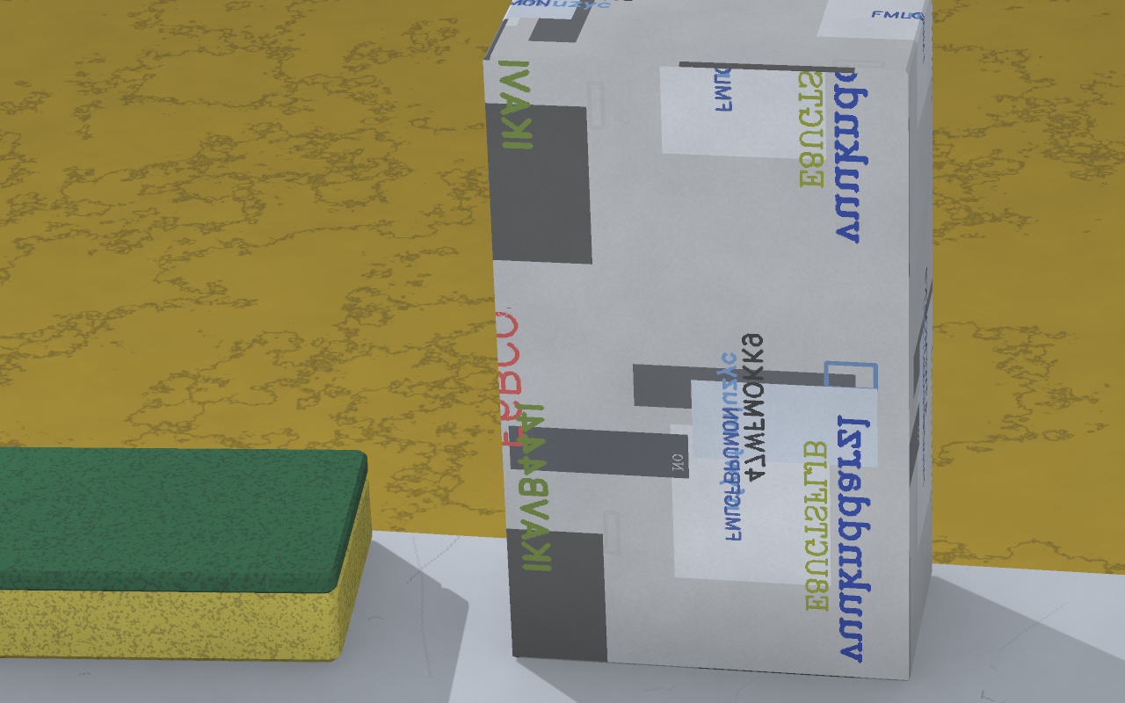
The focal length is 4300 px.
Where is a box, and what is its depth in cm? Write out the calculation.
Location: (715, 329)
Endpoints: (497, 340), (932, 340)
Apparent size = 932 - 497 = 435 px
True size ≈ 11.4 cm
Distance = focal length * true size / apparent size = 4300 * 11.4 / 435 = 112.7 cm
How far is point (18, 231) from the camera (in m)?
3.10
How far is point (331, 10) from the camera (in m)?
3.46
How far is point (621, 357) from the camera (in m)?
1.08
